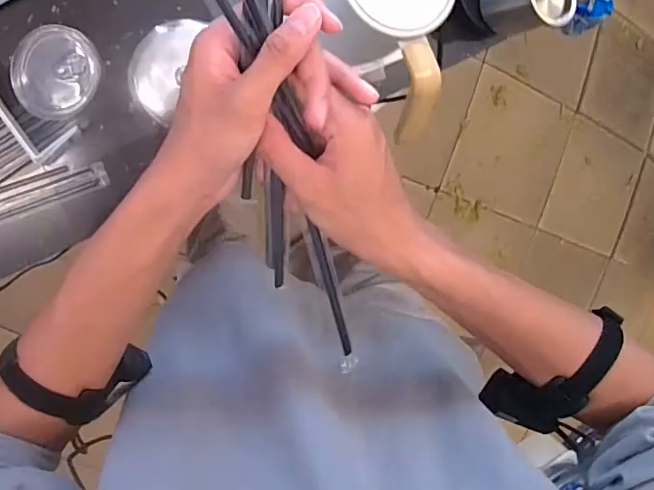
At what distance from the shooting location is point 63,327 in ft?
1.03

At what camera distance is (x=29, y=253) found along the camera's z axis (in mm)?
560

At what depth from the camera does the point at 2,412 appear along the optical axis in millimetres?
312

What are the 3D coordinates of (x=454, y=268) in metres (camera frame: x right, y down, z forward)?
(0.081, 0.016, 0.339)

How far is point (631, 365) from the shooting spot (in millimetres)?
353

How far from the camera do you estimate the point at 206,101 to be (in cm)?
27.6

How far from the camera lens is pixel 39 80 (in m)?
0.49

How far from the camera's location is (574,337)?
1.173ft

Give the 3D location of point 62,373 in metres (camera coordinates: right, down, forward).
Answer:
(-0.168, 0.090, 0.322)

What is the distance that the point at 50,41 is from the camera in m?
0.48

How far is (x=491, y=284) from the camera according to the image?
13.59 inches

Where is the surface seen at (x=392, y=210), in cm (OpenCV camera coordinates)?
(3.9, -2.0, 32.3)
